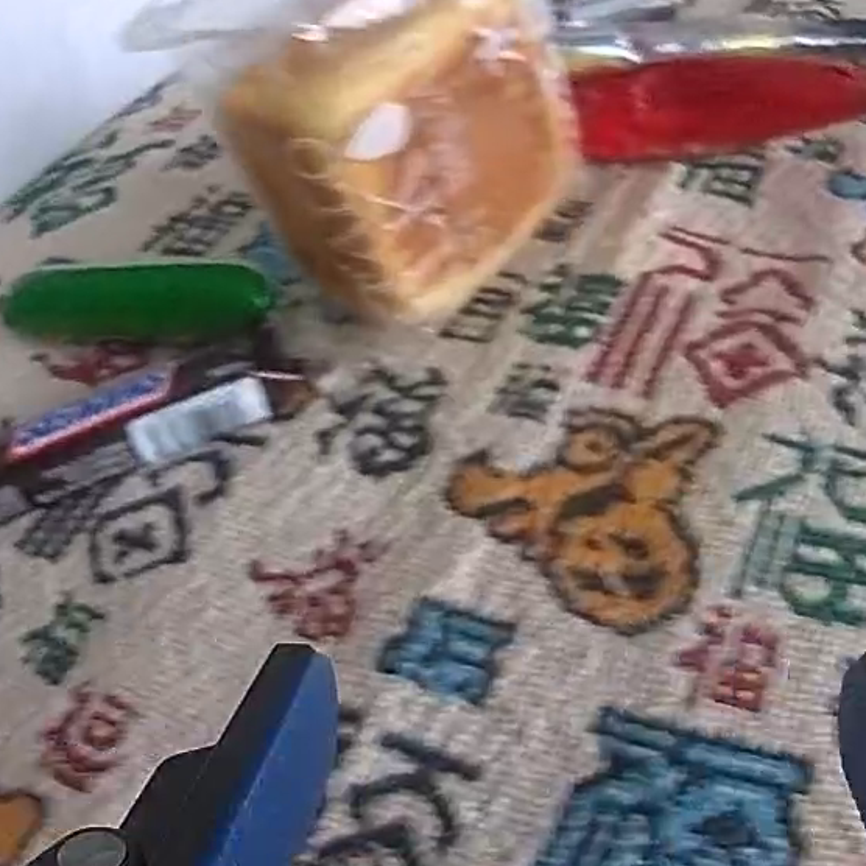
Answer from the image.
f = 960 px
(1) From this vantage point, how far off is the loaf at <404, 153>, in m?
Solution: Roughly 0.208 m.
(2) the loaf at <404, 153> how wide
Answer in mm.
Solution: Approximately 81 mm.
